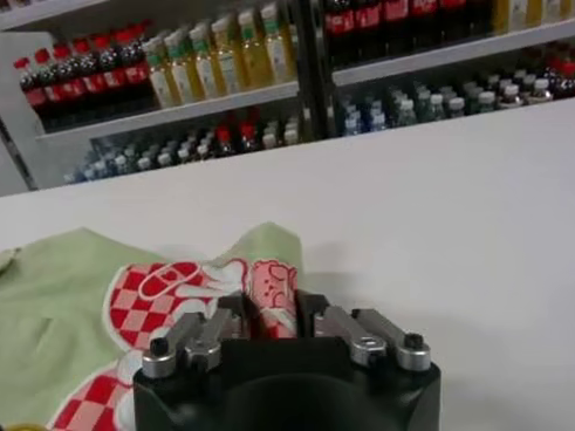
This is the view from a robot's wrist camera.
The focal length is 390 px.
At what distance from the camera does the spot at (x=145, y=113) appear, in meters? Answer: 1.190 m.
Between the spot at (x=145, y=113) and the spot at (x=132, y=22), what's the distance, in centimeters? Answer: 39.8 cm.
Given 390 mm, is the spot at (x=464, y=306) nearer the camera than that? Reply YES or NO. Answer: YES.
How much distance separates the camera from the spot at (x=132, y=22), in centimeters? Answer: 133.4 cm.
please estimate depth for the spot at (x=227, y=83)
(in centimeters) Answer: 114.5 cm.
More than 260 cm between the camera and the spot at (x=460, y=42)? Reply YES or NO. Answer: NO.
